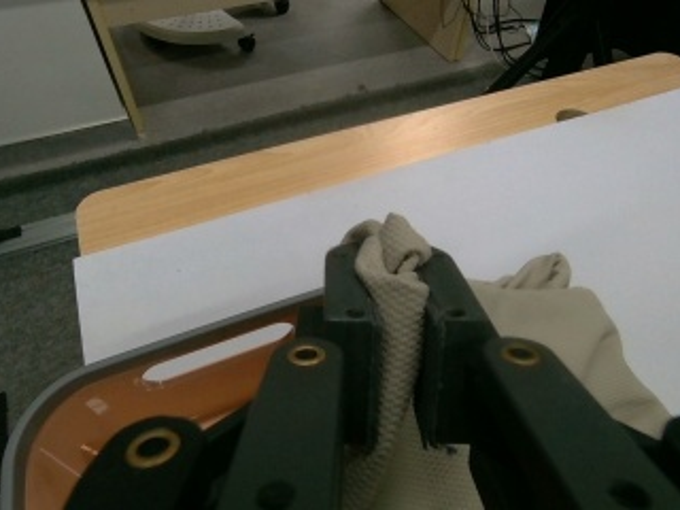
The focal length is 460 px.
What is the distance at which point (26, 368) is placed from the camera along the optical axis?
94.7cm

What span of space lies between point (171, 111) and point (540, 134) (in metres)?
1.291

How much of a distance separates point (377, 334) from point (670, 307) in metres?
0.375

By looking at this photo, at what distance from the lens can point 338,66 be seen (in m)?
1.678

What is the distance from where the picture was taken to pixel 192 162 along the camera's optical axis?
4.374 feet

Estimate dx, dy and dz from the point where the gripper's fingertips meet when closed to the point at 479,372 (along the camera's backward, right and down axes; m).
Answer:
(0.040, 0.013, 0.012)

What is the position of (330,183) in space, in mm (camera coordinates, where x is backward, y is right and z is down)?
(-458, -10, -71)

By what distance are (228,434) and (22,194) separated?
1.454m

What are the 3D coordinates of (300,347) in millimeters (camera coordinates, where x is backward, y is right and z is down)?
(-74, -6, 15)

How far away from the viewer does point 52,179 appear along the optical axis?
1.263 metres

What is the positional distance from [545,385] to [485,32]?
196.3cm

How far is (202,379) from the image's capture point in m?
0.258

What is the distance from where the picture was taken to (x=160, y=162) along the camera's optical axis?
1.328 meters

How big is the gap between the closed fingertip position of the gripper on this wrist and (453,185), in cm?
34.3

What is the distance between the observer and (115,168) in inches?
51.34

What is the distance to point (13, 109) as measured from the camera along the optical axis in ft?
3.889

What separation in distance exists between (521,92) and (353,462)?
23.13 inches

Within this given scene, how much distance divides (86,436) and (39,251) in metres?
1.092

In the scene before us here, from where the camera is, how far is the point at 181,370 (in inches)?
10.31

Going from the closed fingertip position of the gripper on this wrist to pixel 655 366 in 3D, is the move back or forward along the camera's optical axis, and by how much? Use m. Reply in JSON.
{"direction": "forward", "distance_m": 0.216}

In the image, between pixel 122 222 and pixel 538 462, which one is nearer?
pixel 538 462

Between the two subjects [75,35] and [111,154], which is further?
[111,154]

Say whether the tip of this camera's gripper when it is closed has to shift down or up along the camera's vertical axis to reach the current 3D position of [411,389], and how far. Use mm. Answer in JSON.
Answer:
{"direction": "down", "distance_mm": 20}

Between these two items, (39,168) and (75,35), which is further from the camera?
(39,168)

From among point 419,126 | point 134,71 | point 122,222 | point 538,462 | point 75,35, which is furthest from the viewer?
point 134,71

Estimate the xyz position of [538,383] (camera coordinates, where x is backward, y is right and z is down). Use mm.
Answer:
(-64, 28, 18)

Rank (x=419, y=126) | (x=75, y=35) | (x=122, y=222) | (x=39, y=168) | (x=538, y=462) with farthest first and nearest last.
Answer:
1. (x=39, y=168)
2. (x=75, y=35)
3. (x=419, y=126)
4. (x=122, y=222)
5. (x=538, y=462)
